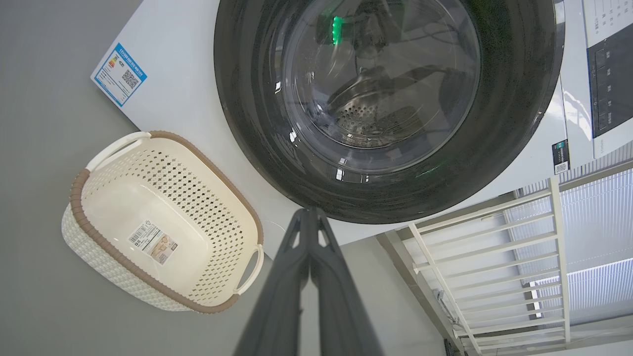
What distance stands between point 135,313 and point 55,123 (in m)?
0.330

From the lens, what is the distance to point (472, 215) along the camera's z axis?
53.54 inches

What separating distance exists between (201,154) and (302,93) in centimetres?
21.2

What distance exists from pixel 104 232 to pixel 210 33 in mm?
348

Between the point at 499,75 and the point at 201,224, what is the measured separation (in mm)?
567

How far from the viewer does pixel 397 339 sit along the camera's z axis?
3.851 feet

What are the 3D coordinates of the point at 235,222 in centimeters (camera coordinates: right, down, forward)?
(-16.0, 10.1, 49.0)

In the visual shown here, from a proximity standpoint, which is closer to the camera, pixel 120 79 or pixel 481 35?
pixel 481 35

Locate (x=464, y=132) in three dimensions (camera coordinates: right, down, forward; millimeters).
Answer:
(221, -60, 346)

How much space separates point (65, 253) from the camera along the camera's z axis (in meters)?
0.318

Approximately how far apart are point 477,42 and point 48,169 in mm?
629

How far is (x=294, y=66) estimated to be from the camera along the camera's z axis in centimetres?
37.0

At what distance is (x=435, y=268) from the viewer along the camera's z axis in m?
1.601

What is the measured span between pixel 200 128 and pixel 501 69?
469 mm

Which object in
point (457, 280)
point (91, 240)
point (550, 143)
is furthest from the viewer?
point (457, 280)

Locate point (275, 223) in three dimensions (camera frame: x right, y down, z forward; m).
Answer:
(-0.088, 0.116, 0.550)

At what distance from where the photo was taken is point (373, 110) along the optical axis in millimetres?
386

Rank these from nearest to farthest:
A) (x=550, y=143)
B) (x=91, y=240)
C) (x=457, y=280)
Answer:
1. (x=91, y=240)
2. (x=550, y=143)
3. (x=457, y=280)

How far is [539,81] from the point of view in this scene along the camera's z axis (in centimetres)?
27.6

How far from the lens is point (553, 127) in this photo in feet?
1.087

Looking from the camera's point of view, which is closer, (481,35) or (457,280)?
(481,35)

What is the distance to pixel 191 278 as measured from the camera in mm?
447

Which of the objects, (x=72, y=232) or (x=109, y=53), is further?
(x=109, y=53)
